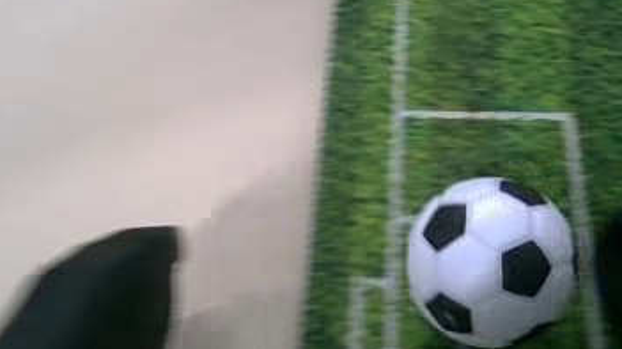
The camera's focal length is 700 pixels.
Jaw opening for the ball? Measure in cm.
I'd put it at 2.1 cm.
